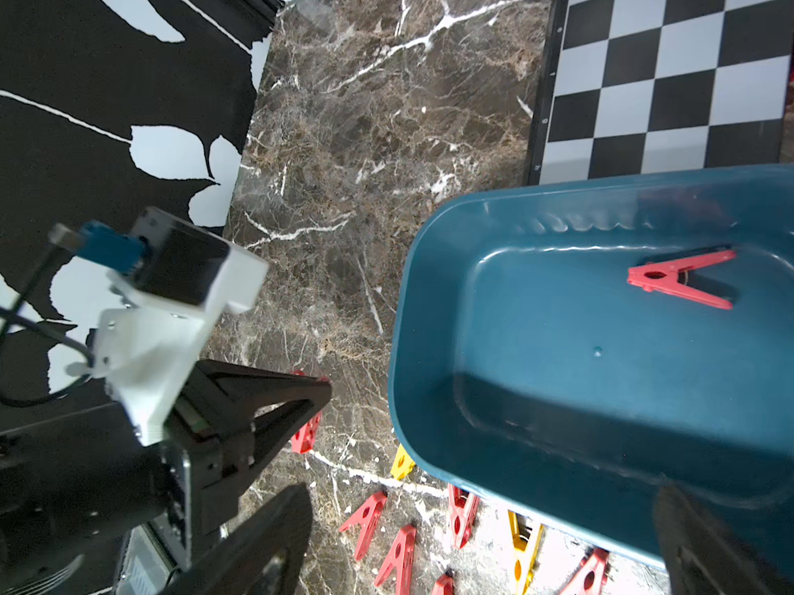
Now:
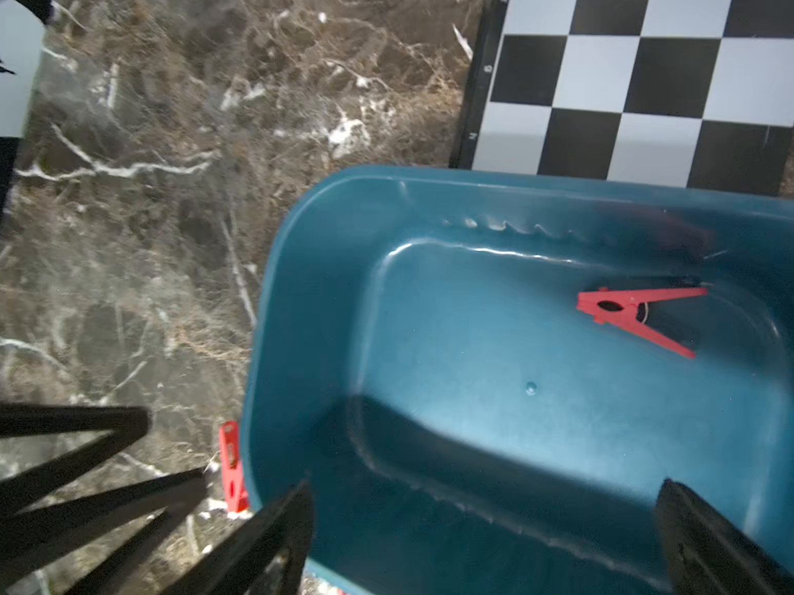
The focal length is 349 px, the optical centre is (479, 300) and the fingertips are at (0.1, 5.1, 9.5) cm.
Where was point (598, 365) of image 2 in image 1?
[651, 326]
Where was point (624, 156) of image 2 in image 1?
[652, 161]
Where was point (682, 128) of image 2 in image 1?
[694, 134]
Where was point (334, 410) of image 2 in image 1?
[444, 384]
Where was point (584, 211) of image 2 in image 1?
[626, 201]
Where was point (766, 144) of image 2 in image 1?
[761, 134]
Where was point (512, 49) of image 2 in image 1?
[561, 105]
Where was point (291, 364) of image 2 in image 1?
[417, 348]
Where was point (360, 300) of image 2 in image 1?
[460, 300]
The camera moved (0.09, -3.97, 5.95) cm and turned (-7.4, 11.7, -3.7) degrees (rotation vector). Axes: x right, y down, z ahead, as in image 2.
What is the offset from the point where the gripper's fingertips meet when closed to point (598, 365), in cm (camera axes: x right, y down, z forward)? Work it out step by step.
In image 1: (651, 326)
Lens distortion: small
With the camera's turn undone = (651, 326) rotated by (7.4, -11.7, 3.7) degrees = (569, 289)
Shift in y = 289 - 365 = -76 px
Pixels from centre = 289 - 300 = -11 px
Depth = (focal length * move down - pixels from centre * move ahead) / shift = (349 * (-3.97) - (-11) * 5.95) / (-76) = (-1385.53 - (-65.45)) / (-76) = -1320.08 / (-76) = 17.4 cm
Right of the camera ≈ 5.9 cm
Down from the camera ≈ 3.0 cm
Offset = (right, down, depth) - fingertips = (5.9, 3.0, 17.4) - (0.1, 5.1, 9.5) = (5.8, -2.1, 7.9) cm
Would closing now pinch that exact spot? no
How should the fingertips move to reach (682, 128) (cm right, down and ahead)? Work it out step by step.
In image 1: (694, 134)
Lens distortion: small
With the camera's turn undone = (694, 134) rotated by (7.4, -11.7, 3.7) degrees = (627, 108)
Shift in x = 627 - 682 = -55 px
Pixels from centre = 627 - 479 = 148 px
Depth = (focal length * move right - pixels from centre * move ahead) / shift = (349 * 0.09 - 148 * 5.95) / (-55) = (31.41 - 880.6) / (-55) = -849.19 / (-55) = 15.4 cm
Right of the camera ≈ 9.0 cm
Down from the camera ≈ -7.2 cm
Offset = (right, down, depth) - fingertips = (9.0, -7.2, 15.4) - (0.1, 5.1, 9.5) = (8.9, -12.3, 5.9) cm
Would closing now pinch that exact spot? no
